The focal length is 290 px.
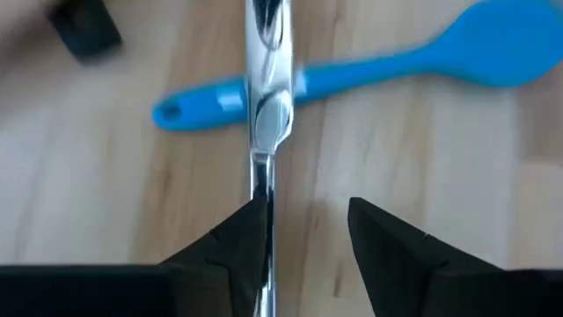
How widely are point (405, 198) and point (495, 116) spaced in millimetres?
65

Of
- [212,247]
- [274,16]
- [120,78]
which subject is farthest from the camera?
[120,78]

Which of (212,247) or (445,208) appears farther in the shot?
(445,208)

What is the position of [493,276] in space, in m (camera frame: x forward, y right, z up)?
(0.041, 0.031, -0.017)

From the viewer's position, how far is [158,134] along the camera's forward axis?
13.1 cm

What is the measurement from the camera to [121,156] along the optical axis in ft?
0.42

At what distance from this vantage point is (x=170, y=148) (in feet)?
0.43

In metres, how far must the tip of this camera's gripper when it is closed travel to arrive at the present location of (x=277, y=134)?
0.03

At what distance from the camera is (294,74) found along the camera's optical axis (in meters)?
0.12

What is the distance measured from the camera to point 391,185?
0.449 feet

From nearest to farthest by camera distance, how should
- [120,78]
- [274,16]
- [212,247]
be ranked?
[212,247] < [274,16] < [120,78]

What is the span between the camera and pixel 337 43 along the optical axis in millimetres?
143

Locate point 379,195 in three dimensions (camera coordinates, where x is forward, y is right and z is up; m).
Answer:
(0.136, 0.046, -0.017)

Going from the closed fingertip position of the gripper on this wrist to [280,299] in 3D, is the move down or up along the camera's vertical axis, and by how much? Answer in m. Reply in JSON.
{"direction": "down", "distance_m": 0.044}

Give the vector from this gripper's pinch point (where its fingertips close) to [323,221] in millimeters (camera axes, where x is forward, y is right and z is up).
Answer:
(23, 8, -10)

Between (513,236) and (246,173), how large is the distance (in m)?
0.13

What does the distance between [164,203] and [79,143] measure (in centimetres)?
4.7

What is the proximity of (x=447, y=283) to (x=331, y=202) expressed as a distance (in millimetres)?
83

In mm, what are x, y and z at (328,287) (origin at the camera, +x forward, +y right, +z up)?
(130, 21, -58)

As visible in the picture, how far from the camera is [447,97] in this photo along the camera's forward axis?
0.473 feet

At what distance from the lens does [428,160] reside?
0.458 feet

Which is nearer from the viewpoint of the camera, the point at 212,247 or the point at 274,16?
the point at 212,247

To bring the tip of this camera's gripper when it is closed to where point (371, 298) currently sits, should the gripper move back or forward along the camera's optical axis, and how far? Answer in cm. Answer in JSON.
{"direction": "back", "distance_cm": 2.5}

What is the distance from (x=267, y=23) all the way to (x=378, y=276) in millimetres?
98

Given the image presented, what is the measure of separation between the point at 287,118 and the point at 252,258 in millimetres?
56

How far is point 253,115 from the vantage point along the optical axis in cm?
11.6

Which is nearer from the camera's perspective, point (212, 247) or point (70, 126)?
point (212, 247)
